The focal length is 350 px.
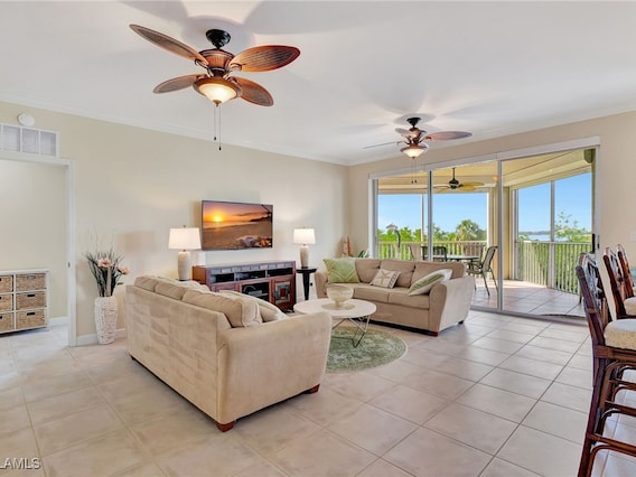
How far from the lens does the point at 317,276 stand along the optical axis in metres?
5.52

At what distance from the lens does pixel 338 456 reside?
198 cm

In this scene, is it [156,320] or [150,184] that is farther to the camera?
[150,184]

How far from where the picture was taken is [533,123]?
4849 mm

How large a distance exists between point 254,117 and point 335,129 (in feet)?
3.99

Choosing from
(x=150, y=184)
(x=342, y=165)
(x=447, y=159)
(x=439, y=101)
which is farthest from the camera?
(x=342, y=165)

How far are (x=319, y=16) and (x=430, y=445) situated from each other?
288 cm

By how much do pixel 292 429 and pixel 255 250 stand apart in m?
3.82

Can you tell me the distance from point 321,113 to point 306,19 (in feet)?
6.41

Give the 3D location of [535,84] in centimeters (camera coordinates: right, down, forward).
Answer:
(227, -160, 357)

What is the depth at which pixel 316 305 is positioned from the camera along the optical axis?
3914 mm

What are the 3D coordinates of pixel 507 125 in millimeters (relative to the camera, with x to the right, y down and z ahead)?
(2756, -1632, 4993)

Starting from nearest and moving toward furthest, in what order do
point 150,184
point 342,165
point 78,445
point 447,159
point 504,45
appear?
point 78,445
point 504,45
point 150,184
point 447,159
point 342,165

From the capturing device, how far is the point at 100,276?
4.18m

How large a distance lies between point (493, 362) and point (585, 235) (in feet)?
11.2

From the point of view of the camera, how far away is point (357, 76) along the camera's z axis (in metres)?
3.33

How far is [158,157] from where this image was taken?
4.78m

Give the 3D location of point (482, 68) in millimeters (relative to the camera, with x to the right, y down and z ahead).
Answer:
(1521, -1572, 3191)

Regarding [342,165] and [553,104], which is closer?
[553,104]

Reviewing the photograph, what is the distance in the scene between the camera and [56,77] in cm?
334

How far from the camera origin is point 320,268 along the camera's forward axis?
6.95 meters

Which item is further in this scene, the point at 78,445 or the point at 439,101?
the point at 439,101

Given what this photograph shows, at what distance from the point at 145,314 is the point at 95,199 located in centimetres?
201
